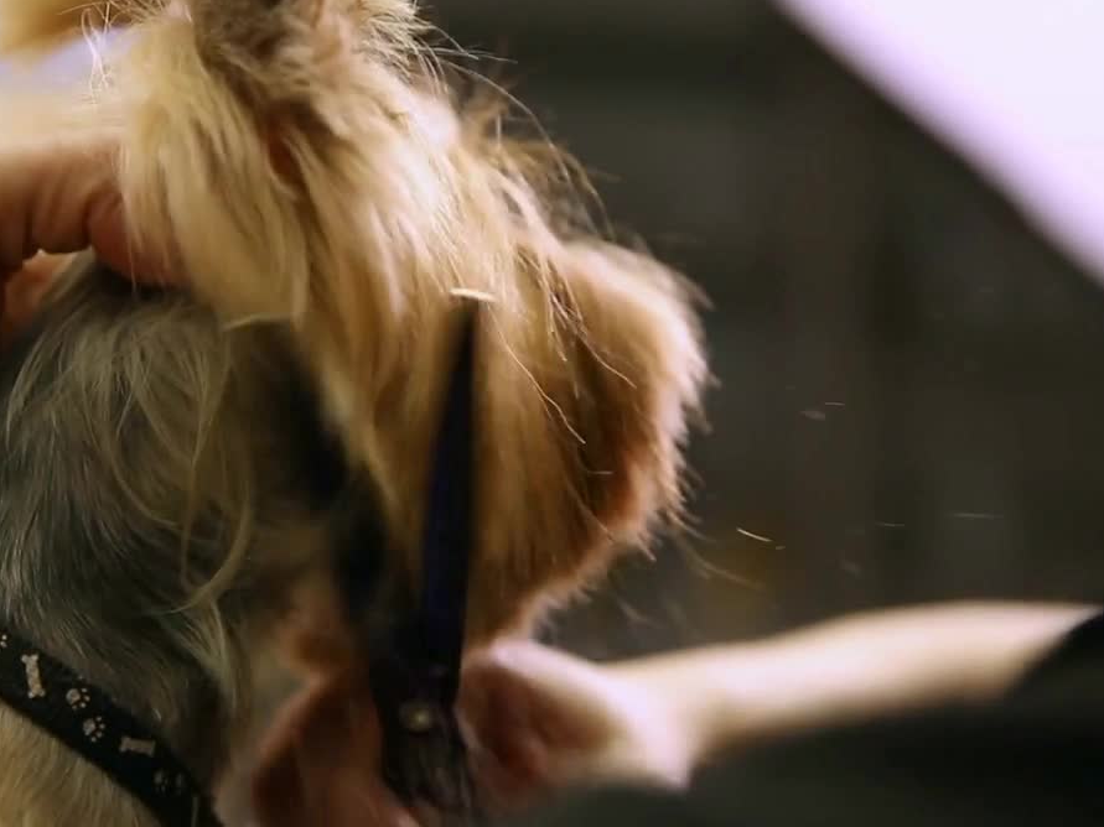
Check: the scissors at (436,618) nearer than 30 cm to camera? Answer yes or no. No
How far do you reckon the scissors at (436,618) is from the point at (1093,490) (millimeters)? Around 237 mm
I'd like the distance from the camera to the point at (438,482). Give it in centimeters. Around 41.2 cm
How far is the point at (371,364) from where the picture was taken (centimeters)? Around 40.1 cm
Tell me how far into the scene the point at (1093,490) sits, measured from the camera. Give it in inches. Around 22.3 in
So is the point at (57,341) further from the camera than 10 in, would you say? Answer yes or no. Yes
